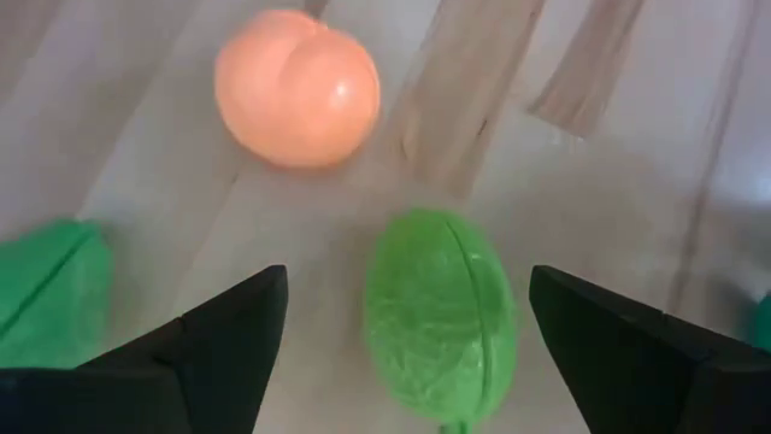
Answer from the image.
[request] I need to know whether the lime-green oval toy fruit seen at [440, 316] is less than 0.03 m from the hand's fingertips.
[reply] yes
